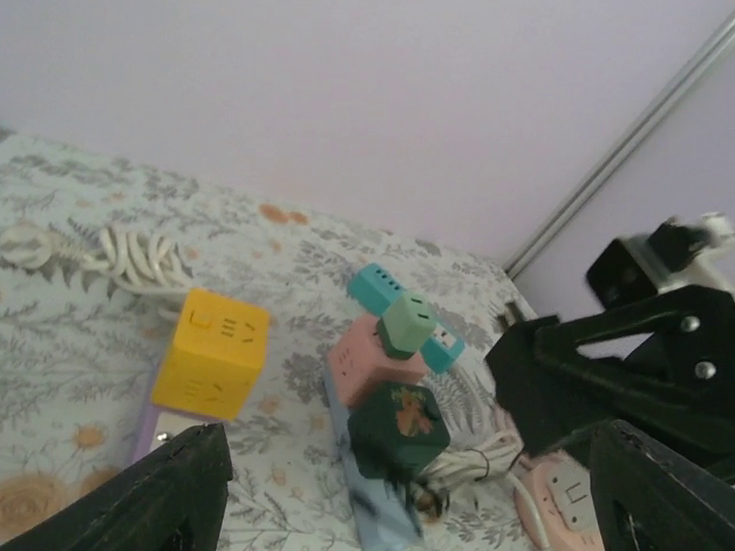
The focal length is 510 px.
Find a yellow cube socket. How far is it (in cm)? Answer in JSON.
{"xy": [215, 360], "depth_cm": 32.1}
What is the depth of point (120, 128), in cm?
54.1
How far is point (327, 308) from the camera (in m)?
0.579
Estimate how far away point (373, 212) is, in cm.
78.3
